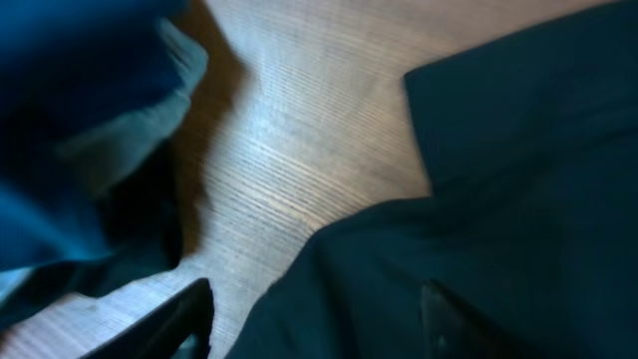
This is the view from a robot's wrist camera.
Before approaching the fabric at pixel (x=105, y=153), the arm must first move 0.11 meters to the left and 0.01 meters up.
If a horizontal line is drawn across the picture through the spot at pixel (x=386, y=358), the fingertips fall above it.
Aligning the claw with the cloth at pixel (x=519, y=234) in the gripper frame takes 0.11 meters to the right and 0.03 meters down.
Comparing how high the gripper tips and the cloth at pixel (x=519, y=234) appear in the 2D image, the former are lower.
